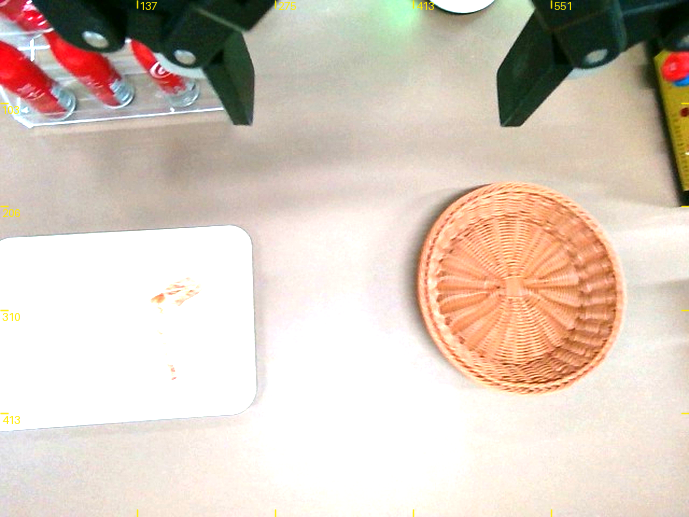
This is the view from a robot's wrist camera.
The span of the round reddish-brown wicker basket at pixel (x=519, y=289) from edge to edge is 29.1 cm.
